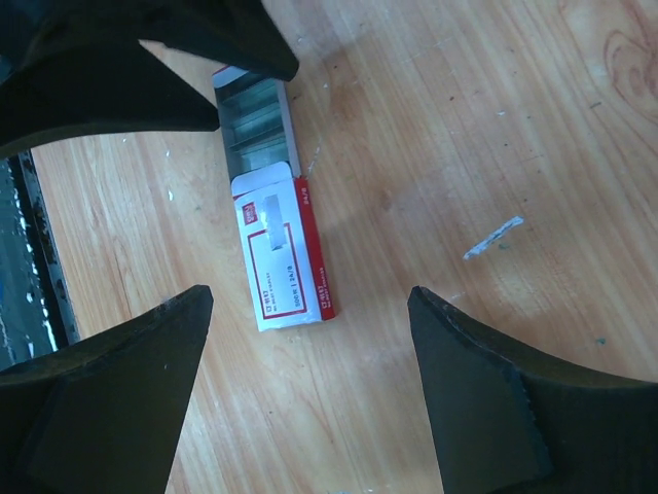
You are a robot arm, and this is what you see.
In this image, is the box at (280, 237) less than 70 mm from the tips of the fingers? Yep
